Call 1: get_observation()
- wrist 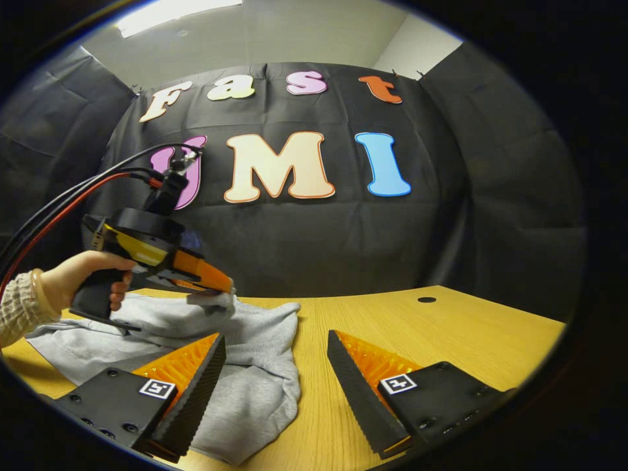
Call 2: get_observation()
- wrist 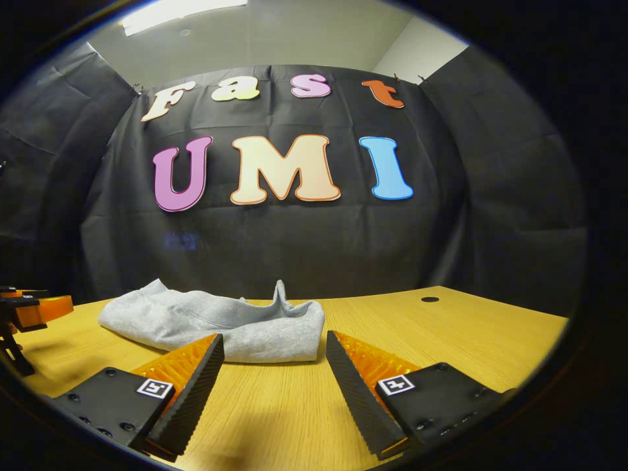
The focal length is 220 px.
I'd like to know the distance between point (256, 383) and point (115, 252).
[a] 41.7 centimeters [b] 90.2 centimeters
b
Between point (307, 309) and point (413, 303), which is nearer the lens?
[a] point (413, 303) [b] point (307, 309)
b
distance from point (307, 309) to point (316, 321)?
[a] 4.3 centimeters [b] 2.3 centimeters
a
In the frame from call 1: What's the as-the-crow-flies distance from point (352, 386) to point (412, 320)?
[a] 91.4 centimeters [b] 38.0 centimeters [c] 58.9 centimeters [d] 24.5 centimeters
b
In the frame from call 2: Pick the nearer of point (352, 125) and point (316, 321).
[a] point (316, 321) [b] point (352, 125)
a
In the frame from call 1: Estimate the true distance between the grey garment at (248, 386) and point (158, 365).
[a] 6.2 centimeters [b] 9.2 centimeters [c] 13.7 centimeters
c
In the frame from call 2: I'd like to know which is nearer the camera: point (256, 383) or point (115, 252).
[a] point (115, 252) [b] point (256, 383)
b
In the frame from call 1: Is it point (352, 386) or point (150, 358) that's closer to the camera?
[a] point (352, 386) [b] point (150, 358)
a
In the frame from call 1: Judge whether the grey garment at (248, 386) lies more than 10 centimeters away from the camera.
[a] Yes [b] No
a
